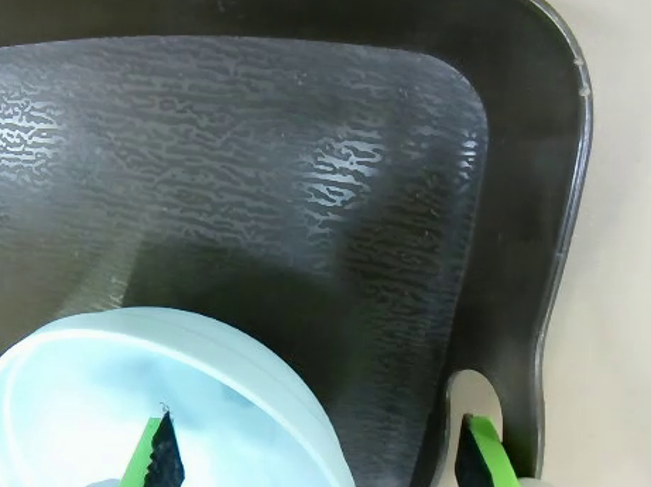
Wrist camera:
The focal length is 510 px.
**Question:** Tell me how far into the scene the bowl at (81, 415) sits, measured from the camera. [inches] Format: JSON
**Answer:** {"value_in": 6.0}

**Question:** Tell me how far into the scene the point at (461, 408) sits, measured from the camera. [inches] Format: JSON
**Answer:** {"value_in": 5.8}

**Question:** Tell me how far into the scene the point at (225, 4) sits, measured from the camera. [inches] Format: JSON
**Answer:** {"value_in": 4.9}

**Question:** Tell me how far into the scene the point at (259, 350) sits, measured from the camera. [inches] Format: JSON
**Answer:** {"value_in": 4.9}

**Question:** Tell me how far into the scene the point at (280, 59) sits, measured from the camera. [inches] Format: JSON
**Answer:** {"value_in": 5.2}

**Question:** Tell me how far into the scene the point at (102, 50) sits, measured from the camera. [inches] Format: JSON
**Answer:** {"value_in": 5.4}

